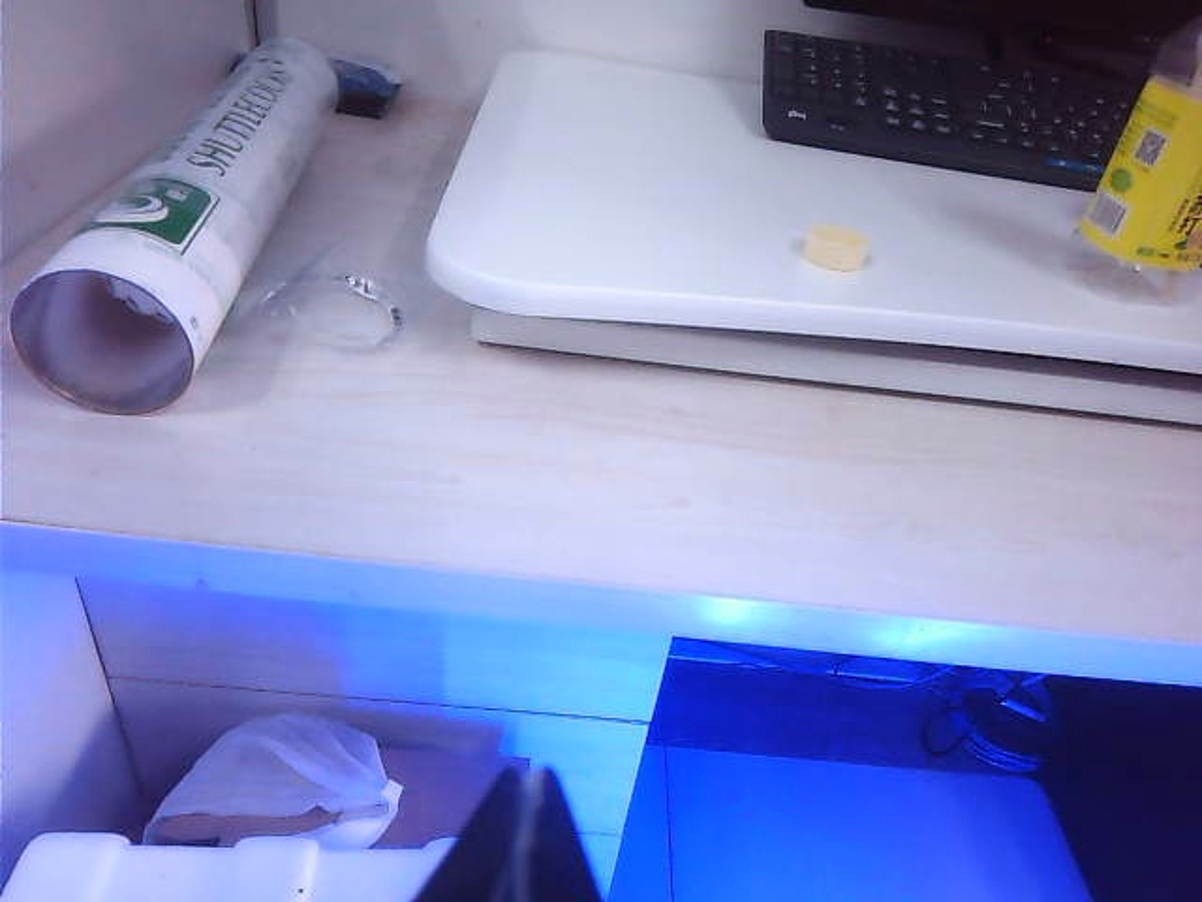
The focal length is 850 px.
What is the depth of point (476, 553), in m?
0.334
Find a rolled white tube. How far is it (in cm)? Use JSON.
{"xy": [171, 226], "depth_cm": 37.7}
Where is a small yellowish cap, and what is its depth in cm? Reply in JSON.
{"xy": [838, 247], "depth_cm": 46.4}
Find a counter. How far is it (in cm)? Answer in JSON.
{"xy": [620, 497], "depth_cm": 37.4}
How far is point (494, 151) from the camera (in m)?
0.540
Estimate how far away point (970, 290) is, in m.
0.467
